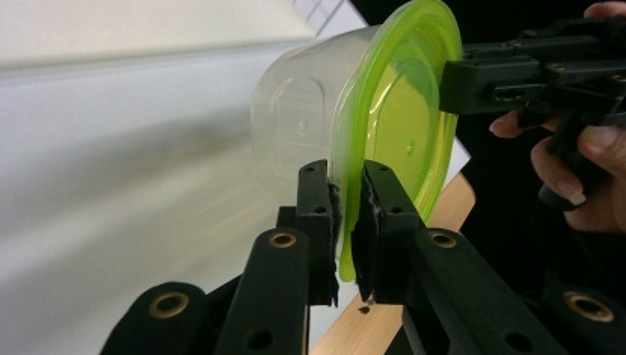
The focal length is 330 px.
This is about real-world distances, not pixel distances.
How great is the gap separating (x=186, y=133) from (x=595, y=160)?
236mm

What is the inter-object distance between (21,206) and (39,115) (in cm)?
5.4

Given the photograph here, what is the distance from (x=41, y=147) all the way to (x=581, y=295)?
0.730ft

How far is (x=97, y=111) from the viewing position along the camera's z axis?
196 mm

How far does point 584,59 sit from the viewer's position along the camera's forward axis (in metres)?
0.17

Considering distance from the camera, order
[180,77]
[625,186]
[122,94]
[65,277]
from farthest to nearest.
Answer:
[180,77] → [122,94] → [625,186] → [65,277]

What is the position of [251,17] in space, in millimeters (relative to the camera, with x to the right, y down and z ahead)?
(-59, -152, 310)

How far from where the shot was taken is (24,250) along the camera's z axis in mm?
146

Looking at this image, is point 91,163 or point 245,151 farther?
point 245,151

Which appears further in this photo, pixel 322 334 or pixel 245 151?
pixel 245 151

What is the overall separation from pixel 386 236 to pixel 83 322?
149mm

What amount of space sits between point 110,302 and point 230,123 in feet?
0.47

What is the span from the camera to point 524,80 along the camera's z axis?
5.72 inches

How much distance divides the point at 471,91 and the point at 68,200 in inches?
7.93

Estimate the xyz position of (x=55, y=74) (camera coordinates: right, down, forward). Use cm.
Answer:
(-15.1, -6.0, 19.0)

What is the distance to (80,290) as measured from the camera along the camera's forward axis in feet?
0.49

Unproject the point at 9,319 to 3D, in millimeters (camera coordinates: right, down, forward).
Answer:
(-124, 58, 133)

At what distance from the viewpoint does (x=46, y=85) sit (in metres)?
0.18

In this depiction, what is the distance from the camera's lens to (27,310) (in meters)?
0.14

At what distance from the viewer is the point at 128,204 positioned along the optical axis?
18.1 centimetres

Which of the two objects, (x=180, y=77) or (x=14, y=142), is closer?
(x=14, y=142)

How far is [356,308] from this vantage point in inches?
10.33

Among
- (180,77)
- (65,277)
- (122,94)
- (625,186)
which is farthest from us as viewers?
(180,77)
